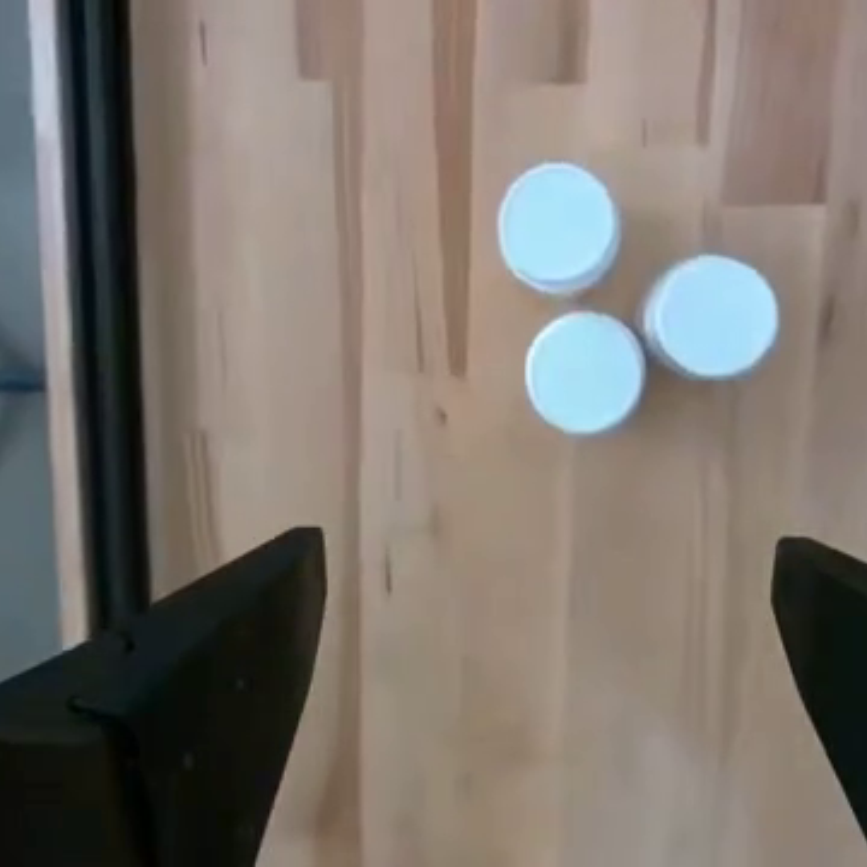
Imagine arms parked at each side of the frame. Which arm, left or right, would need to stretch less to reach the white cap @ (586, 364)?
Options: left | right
right

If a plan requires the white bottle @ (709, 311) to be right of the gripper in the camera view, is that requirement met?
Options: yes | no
yes

